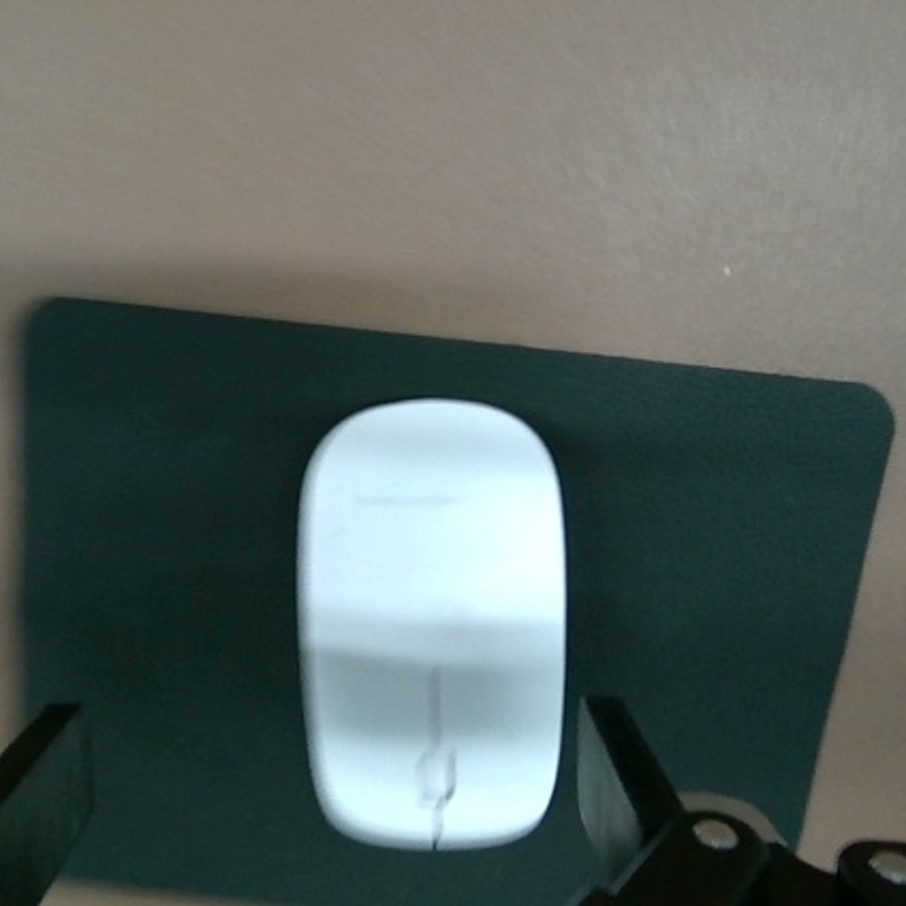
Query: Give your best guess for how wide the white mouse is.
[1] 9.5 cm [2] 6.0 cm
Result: [2]
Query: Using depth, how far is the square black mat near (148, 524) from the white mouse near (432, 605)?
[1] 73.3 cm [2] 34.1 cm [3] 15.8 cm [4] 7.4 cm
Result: [4]
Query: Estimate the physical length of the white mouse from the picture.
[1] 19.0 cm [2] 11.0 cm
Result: [2]
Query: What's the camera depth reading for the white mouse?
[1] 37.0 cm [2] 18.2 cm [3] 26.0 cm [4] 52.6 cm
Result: [2]
